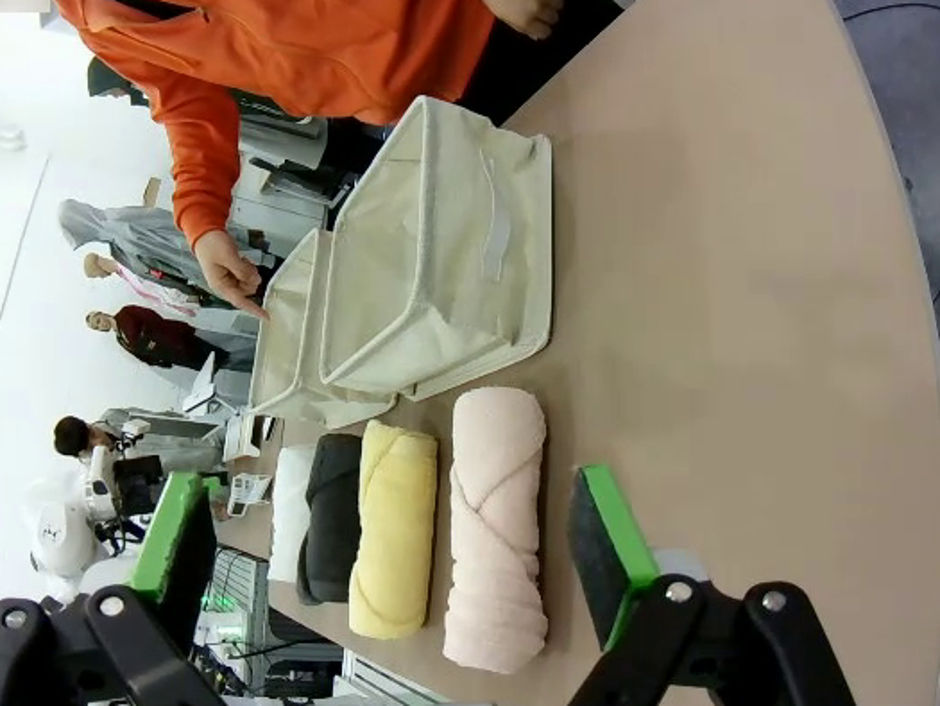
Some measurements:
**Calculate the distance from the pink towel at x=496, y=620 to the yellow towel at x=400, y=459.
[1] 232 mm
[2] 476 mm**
[1] 232 mm

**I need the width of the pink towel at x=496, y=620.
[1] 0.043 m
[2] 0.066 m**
[2] 0.066 m

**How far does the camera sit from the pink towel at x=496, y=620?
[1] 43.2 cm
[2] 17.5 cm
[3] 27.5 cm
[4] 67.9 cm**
[1] 43.2 cm

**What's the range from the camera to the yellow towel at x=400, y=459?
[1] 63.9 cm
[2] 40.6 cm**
[1] 63.9 cm

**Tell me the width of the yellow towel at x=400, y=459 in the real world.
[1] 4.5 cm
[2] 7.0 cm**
[2] 7.0 cm

